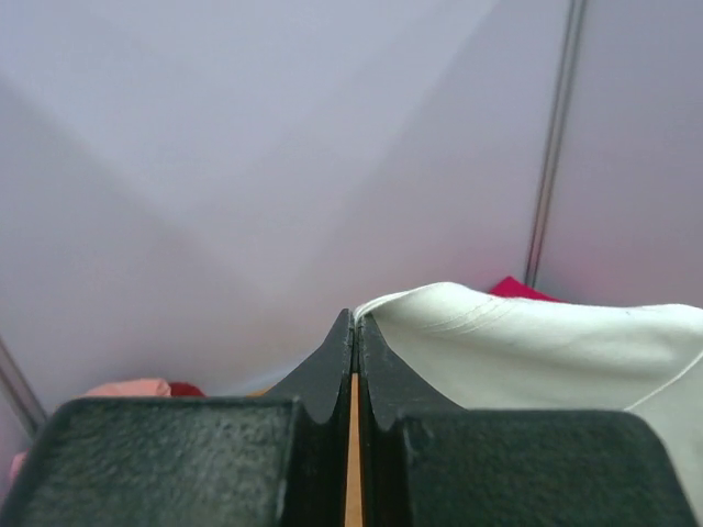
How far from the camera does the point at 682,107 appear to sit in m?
0.788

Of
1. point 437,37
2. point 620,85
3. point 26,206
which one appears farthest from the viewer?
point 620,85

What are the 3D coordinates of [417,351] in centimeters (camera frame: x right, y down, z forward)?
(2.3, 3.3, 16.6)

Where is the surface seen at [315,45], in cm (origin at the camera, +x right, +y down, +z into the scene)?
(-7.2, -36.6, 70.5)

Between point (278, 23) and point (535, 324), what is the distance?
67.6 cm

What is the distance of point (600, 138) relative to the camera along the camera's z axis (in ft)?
3.093

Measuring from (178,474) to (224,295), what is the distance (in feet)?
2.745

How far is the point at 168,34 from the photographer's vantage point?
1.986 feet

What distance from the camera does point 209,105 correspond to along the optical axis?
0.671m

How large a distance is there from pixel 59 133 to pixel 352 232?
1.706 feet

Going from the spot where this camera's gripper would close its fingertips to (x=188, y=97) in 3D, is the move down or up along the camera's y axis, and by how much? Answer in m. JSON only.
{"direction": "up", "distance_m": 0.281}

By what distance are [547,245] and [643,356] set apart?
1.079m

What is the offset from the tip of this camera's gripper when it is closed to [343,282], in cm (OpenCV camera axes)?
(-3.4, 1.5, 79.5)

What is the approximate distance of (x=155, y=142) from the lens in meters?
0.659

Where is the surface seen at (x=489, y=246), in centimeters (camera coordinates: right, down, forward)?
(33.9, -5.2, 111.5)

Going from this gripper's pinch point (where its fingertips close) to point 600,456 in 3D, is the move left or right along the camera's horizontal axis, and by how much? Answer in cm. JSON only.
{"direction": "right", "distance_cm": 1.9}

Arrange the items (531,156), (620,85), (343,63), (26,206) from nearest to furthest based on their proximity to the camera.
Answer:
1. (26,206)
2. (343,63)
3. (620,85)
4. (531,156)

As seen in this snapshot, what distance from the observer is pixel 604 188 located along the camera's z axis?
3.169ft

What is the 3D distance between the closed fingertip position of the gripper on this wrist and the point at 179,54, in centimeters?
63.5

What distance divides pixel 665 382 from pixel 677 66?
871 millimetres

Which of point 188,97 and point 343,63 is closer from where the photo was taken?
point 188,97

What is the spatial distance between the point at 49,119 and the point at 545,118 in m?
0.977

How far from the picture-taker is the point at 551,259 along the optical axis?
1159 millimetres

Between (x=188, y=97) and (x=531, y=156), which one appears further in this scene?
(x=531, y=156)

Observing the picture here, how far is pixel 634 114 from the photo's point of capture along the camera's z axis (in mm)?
867

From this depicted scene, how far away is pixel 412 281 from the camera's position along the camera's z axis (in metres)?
1.040

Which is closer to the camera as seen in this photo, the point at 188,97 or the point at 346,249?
the point at 188,97
